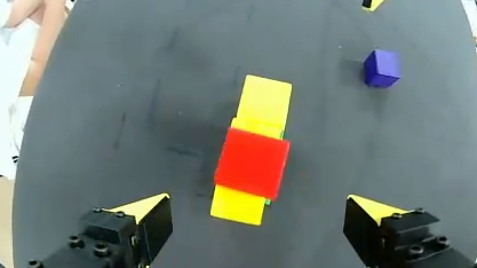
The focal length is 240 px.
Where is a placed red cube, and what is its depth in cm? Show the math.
Location: (252, 163)
Edges: (221, 155), (283, 171)
Apparent span = sqrt((283 - 221)^2 + (171 - 155)^2) = 64 px
Actual span ≈ 3.1 cm
Distance from the camera = focal length * actual span / apparent span = 240 * 3.1 / 64 = 11.6 cm
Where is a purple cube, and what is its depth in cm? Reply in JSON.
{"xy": [381, 64], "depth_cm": 22.7}
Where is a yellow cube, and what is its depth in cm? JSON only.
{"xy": [231, 205], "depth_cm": 13.4}
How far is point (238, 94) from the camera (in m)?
0.248
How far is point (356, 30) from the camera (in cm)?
27.4
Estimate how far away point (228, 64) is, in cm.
25.7
